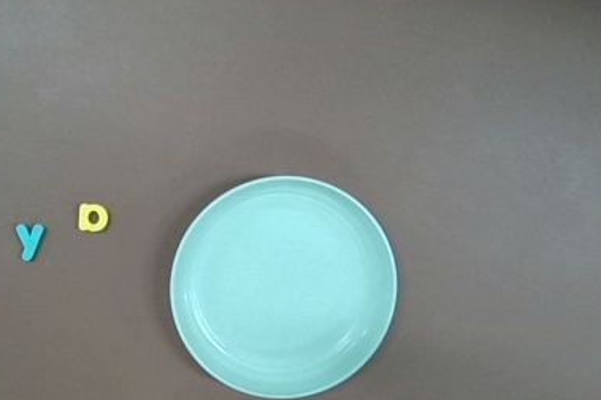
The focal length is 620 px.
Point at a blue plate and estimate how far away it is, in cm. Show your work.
Position in the image: (283, 288)
Edge pixels: (170, 287), (395, 287)
Span in pixels = 395 - 170 = 225 px
True span: about 19.8 cm
Depth = focal length * true span / span in pixels = 620 * 19.8 / 225 = 54.6 cm
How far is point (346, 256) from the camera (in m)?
0.55
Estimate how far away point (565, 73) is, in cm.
54.1
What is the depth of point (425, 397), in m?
0.58
